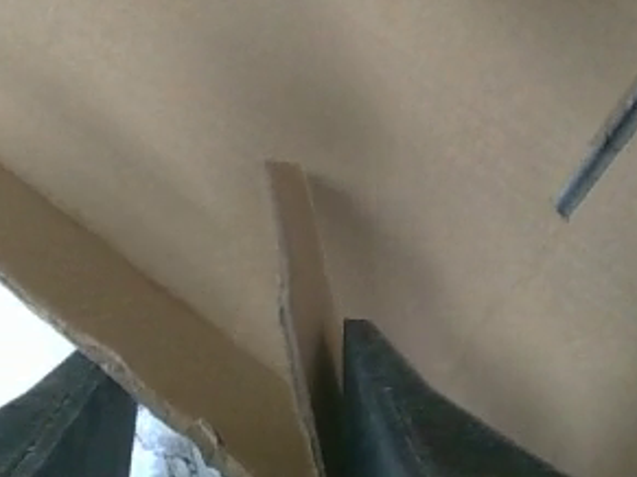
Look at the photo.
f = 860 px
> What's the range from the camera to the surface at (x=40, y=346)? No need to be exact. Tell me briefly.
Somewhere near 18 cm.
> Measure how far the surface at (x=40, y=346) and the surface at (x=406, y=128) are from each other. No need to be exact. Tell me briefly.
Roughly 9 cm.
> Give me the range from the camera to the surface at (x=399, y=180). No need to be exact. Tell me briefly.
Roughly 16 cm from the viewpoint.
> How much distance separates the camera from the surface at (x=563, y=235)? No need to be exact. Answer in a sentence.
The surface at (x=563, y=235) sits about 15 cm away.
